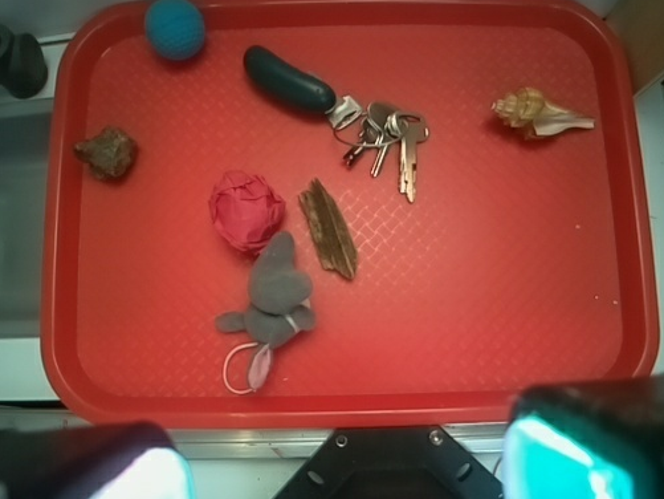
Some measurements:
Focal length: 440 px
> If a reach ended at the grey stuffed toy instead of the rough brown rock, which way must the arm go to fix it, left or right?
left
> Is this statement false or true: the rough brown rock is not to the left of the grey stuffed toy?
false
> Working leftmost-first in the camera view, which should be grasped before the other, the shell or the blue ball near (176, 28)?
the blue ball
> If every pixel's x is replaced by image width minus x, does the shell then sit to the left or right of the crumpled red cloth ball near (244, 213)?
left
